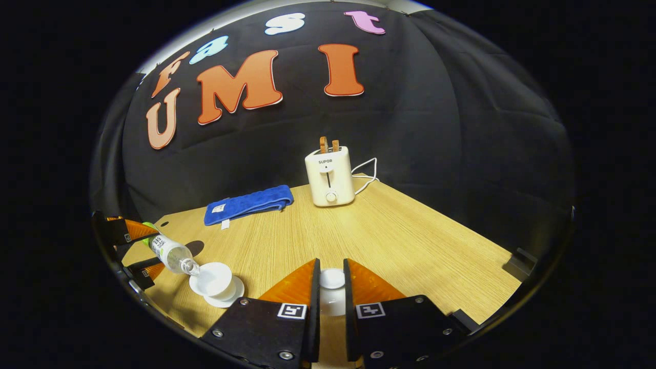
[request] Find the real distance, not the image one, between the wooden table @ (410, 241) and the spot at pixel (362, 203). Report lengths in mm. Leave out the unit.
[reply] 240
[request] Point to the cream toaster, then give the depth in mm.
[reply] (329, 177), 483 millimetres
[request] Locate a folded blue towel and estimate the distance from the camera (mm).
[reply] (248, 204), 570 millimetres
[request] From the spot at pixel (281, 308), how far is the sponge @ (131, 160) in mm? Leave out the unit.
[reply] No sponge in view.
[request] Find the distance between the spot at pixel (332, 111) and the camera. Report lengths in mm. Leave out the unit.
[reply] 638
[request] How far does the spot at pixel (262, 217) lie from the point of view of this shot in mm? Leave out the unit.
[reply] 517
